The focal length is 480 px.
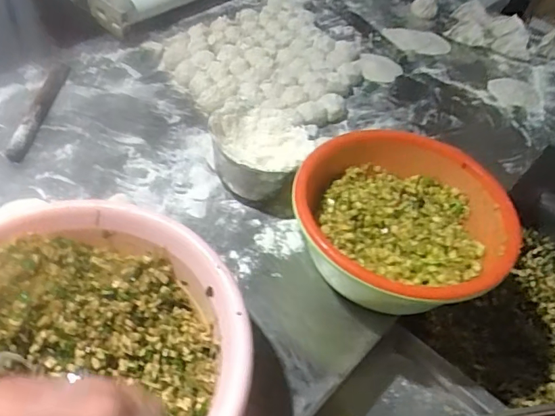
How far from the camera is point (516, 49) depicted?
43.04 inches

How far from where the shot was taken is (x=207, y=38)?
3.223 ft

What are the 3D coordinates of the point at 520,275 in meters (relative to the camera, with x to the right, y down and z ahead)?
(0.419, 0.118, 0.871)

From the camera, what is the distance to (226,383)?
1.469 ft

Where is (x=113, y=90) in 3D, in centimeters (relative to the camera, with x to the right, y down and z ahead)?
(-30.6, -21.8, 87.7)

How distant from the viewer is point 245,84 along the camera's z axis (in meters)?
0.884

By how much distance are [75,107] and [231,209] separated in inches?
14.23

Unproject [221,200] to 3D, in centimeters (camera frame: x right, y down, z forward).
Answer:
(-8.5, -1.2, 72.6)

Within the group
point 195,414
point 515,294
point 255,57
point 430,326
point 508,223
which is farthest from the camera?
point 255,57

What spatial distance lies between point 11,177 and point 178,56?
39.0cm

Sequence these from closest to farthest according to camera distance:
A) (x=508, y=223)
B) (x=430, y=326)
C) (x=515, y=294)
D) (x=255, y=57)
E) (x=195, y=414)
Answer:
(x=195, y=414)
(x=508, y=223)
(x=430, y=326)
(x=515, y=294)
(x=255, y=57)

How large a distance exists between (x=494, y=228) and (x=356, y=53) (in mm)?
542

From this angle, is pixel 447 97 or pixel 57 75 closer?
pixel 57 75

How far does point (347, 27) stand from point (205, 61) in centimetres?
36.2

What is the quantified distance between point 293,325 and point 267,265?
9.7 centimetres

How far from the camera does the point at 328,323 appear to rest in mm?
614

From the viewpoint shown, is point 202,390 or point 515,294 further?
point 515,294

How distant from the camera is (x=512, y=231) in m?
0.620

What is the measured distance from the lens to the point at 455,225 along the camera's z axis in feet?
2.260

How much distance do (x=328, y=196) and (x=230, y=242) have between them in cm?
15.3

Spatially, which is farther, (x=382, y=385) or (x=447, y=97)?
(x=447, y=97)

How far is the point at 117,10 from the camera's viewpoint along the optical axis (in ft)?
2.958

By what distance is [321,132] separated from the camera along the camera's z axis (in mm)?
861
